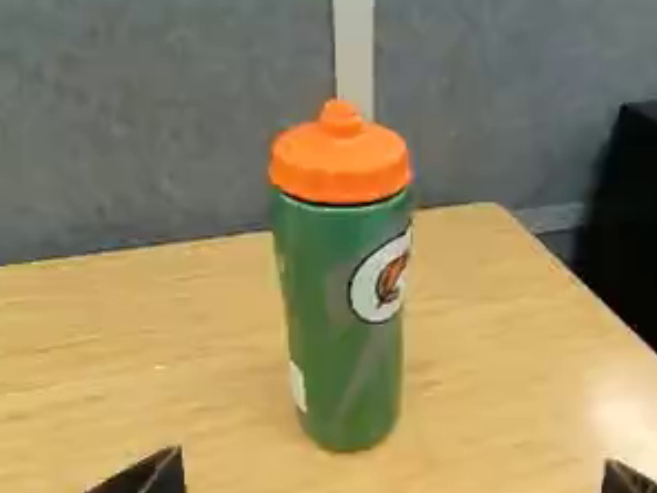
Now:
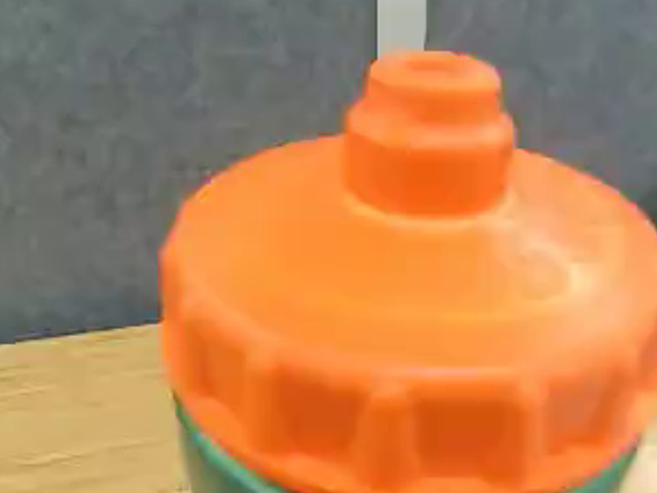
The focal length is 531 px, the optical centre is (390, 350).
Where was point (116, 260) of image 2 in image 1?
[110, 191]
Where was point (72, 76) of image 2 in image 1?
[71, 21]
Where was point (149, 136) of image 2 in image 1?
[138, 76]
